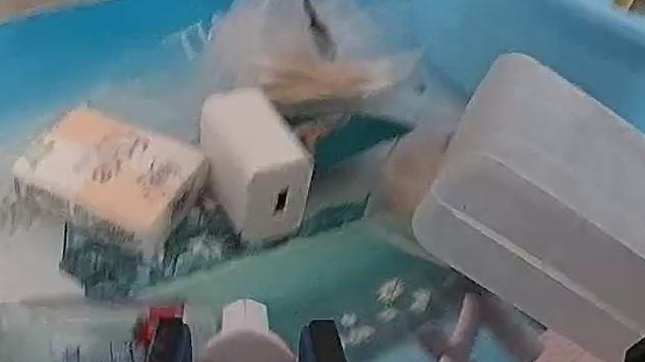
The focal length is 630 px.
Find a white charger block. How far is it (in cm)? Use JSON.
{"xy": [256, 159], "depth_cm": 21.5}
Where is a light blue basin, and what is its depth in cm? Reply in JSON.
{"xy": [601, 53], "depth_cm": 22.1}
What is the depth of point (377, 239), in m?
0.24
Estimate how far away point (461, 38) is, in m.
0.27
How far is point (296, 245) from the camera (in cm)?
23.6
